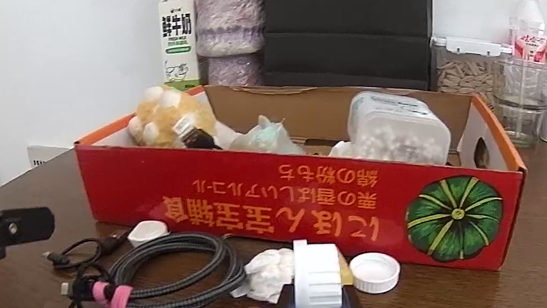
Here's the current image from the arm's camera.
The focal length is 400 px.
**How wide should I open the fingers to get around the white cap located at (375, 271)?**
~2.9 centimeters

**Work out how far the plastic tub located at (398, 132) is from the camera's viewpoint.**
~25.7 centimeters

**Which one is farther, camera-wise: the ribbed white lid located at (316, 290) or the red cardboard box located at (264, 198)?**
The red cardboard box

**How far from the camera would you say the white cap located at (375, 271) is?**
~23.3 centimeters

